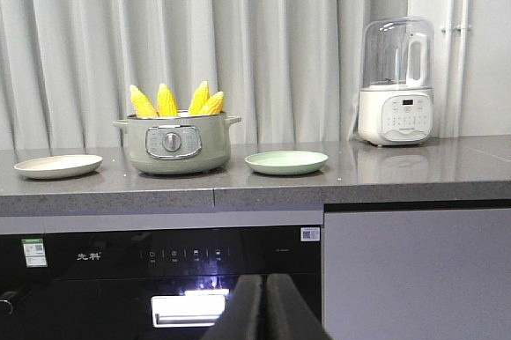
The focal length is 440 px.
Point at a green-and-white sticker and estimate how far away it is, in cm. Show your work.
Location: (33, 246)
Edge pixels: (31, 238), (36, 266)
Size in pixels = √((36 − 31)² + (266 − 238)²) = 28 px
True size ≈ 6.3 cm
Distance = focal length × true size ÷ size in pixels = 440 × 6.3 ÷ 28 = 99.0 cm
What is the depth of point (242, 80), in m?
1.47
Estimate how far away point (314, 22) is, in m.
1.42
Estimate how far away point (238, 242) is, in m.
0.94
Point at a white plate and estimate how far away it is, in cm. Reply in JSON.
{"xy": [39, 169], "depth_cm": 100.5}
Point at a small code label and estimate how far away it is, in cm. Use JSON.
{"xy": [309, 233], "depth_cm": 93.5}
